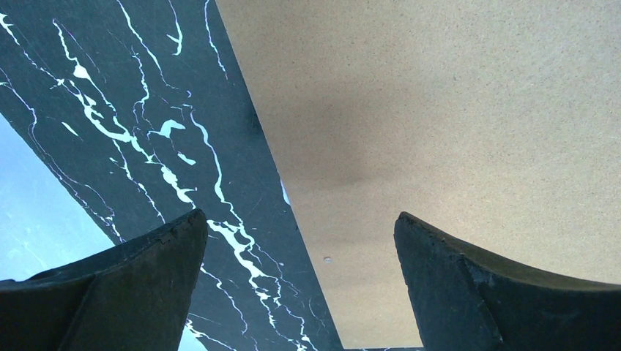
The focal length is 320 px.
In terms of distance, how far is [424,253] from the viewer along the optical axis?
0.112 metres

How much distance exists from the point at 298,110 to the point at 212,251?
12.9 centimetres

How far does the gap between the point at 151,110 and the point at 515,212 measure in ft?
0.697

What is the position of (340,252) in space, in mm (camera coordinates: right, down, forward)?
(25, 50, 216)

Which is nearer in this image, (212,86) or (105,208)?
(212,86)

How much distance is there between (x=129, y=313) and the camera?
0.275ft

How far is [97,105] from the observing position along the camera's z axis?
0.559 ft

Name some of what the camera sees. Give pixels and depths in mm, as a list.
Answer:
- black marbled bench (146, 110): 169 mm

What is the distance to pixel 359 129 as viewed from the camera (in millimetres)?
162

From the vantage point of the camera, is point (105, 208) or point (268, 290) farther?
point (268, 290)

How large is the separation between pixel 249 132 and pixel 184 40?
0.174ft

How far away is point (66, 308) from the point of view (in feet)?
0.202

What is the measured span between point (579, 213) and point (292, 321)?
0.714 ft

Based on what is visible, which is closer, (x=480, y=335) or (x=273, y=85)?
(x=480, y=335)

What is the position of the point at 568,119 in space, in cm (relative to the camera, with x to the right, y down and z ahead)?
(12.5, -2.8, 14.7)

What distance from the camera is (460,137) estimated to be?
0.158 metres

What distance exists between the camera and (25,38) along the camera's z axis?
0.153 metres

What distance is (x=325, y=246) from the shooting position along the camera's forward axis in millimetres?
214
